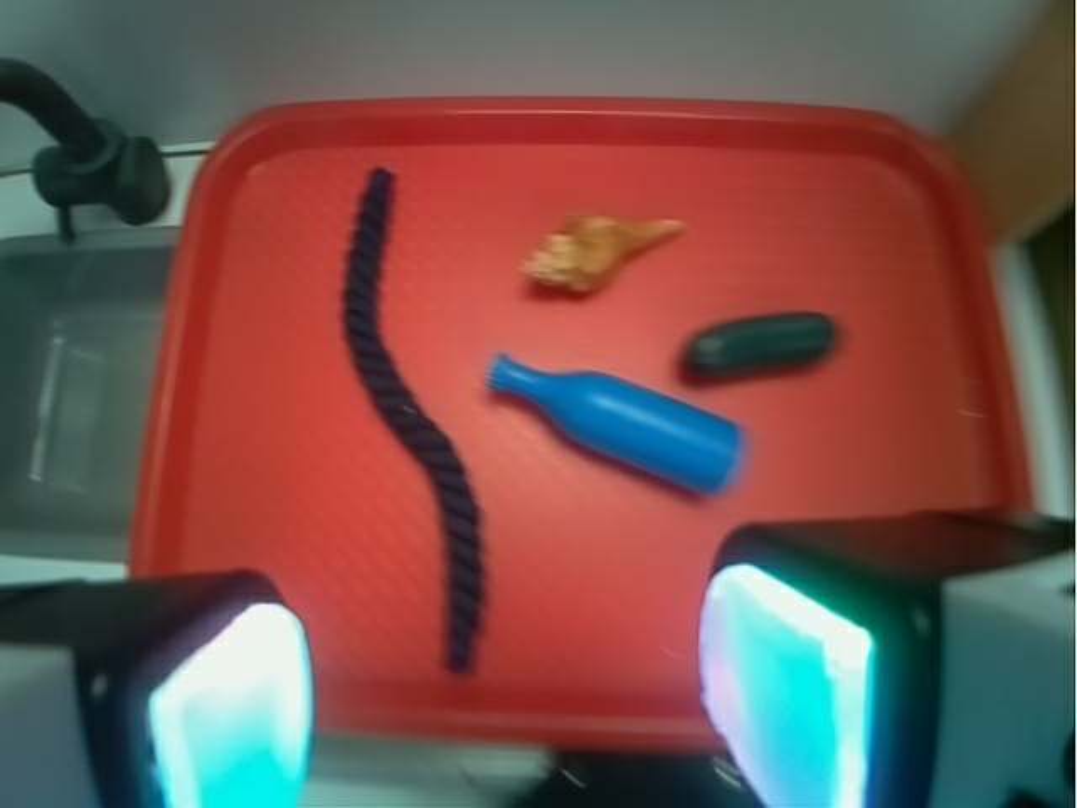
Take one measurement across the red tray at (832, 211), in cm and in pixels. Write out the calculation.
Physical size: about 30.1 cm
Edges: (575, 747), (590, 102)
Size in the image = sqrt((590 - 575)^2 + (747 - 102)^2) = 645 px
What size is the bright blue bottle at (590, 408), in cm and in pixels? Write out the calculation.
Physical size: about 11.0 cm
Edges: (492, 370), (736, 465)
Size in the image = sqrt((736 - 492)^2 + (465 - 370)^2) = 262 px
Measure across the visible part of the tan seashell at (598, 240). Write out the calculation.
Physical size: about 2.7 cm
Edges: (582, 216), (616, 267)
Size in the image = sqrt((616 - 582)^2 + (267 - 216)^2) = 61 px
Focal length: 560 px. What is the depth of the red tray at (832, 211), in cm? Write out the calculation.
Distance from the camera = focal length * physical size / size in the image = 560 * 30.1 / 645 = 26.1 cm
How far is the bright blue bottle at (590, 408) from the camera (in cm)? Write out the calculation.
Distance from the camera = focal length * physical size / size in the image = 560 * 11.0 / 262 = 23.5 cm
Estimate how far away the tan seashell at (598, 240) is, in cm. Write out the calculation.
Distance from the camera = focal length * physical size / size in the image = 560 * 2.7 / 61 = 24.8 cm
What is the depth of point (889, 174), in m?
0.283
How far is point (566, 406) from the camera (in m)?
0.234
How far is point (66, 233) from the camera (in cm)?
28.5
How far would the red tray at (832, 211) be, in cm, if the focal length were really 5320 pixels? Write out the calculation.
Distance from the camera = focal length * physical size / size in the image = 5320 * 30.1 / 645 = 248.3 cm
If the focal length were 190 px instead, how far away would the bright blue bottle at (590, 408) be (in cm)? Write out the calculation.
Distance from the camera = focal length * physical size / size in the image = 190 * 11.0 / 262 = 8.0 cm
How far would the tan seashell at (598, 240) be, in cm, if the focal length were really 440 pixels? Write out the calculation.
Distance from the camera = focal length * physical size / size in the image = 440 * 2.7 / 61 = 19.5 cm
